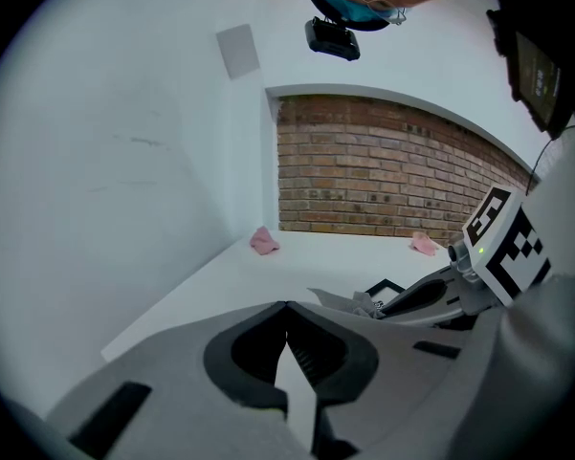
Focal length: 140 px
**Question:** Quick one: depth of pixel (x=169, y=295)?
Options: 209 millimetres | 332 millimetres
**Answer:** 209 millimetres

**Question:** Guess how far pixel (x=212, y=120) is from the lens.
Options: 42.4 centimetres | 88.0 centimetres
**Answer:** 42.4 centimetres

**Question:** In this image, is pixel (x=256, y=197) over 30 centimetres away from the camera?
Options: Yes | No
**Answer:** Yes

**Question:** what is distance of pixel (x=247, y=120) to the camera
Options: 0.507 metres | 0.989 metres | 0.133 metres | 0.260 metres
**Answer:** 0.507 metres

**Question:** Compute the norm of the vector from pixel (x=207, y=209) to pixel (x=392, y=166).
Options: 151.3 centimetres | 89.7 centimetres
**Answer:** 89.7 centimetres

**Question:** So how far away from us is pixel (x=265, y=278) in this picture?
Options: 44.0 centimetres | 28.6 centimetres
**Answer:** 28.6 centimetres

